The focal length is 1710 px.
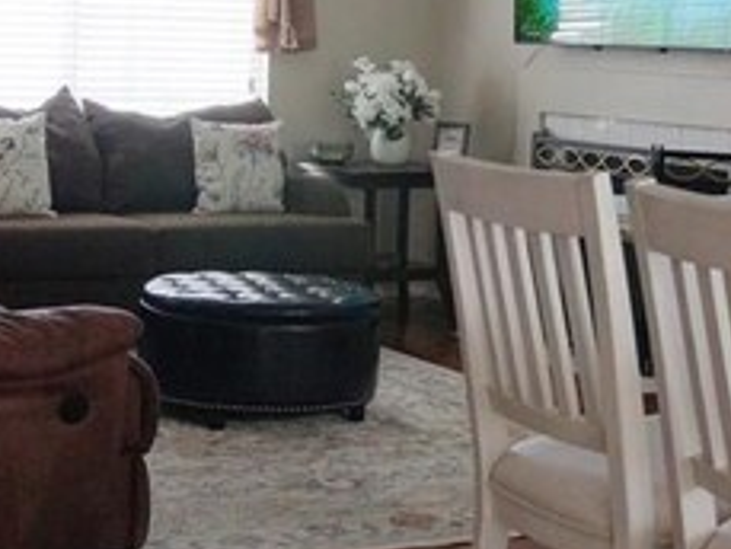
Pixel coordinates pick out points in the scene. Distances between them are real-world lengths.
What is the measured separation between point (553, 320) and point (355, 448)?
2735mm

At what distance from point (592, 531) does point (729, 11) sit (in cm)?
432

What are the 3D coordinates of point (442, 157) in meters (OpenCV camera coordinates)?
(0.12, -0.18, 2.66)

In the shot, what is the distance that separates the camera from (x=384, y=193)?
8.29 m

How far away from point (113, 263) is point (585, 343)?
4.33 m

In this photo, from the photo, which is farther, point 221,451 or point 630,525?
point 221,451

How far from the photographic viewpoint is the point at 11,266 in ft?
20.9

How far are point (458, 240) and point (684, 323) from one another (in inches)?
20.8

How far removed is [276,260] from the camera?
693 cm

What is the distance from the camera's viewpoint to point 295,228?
22.9 feet

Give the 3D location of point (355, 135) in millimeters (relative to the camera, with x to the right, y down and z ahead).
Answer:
(-46, -666, 8246)

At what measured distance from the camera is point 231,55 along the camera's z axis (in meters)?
7.95

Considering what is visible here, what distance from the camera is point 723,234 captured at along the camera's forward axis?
2101mm

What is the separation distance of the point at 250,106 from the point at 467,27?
4.10ft

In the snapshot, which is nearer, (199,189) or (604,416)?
(604,416)

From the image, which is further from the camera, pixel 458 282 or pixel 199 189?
pixel 199 189

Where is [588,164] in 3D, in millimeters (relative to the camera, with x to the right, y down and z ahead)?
(937, -470, 7367)

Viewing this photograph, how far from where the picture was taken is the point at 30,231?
642cm

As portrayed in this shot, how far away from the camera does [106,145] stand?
23.5 feet

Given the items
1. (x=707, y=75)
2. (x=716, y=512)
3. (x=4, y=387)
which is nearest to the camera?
(x=716, y=512)

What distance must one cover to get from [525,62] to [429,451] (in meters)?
3.07

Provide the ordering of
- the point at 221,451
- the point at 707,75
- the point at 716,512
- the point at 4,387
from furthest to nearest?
the point at 707,75
the point at 221,451
the point at 4,387
the point at 716,512

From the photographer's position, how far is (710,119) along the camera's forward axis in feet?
22.2
